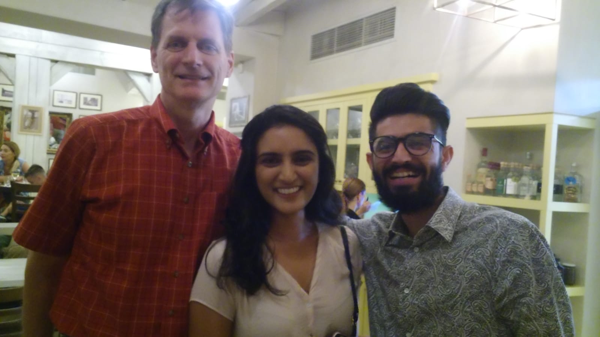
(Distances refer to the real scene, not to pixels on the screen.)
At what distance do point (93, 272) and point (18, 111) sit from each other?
7.32 meters

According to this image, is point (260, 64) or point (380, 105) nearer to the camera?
point (380, 105)

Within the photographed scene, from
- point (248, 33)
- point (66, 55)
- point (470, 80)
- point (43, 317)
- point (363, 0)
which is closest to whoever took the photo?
point (43, 317)

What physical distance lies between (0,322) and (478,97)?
2773mm

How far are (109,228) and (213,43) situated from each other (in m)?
0.63

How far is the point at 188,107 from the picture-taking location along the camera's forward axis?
4.24ft

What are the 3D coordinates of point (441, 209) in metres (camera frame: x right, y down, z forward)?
(0.41, 0.12, 1.26)

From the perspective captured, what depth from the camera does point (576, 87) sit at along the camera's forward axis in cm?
218

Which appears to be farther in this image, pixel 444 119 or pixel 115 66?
pixel 115 66

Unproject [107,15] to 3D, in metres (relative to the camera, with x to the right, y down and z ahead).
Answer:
(-1.64, -1.30, 3.66)

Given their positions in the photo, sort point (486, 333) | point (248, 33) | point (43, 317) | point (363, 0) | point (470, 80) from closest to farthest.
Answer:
point (486, 333)
point (43, 317)
point (470, 80)
point (363, 0)
point (248, 33)

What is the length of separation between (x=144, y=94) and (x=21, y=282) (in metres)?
6.00

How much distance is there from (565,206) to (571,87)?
60cm

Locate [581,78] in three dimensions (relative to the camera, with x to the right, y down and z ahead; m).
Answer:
(1.44, -0.46, 2.20)

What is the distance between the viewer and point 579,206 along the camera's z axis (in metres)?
2.20

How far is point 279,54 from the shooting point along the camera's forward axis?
4.43 metres

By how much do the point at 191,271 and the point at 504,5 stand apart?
1.97 m

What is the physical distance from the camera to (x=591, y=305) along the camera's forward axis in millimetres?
2273

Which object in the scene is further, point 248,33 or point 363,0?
point 248,33

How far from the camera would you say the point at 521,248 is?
1120 millimetres

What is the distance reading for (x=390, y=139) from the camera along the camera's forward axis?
4.20ft

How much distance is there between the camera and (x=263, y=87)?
4379 millimetres

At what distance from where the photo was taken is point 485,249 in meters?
1.16
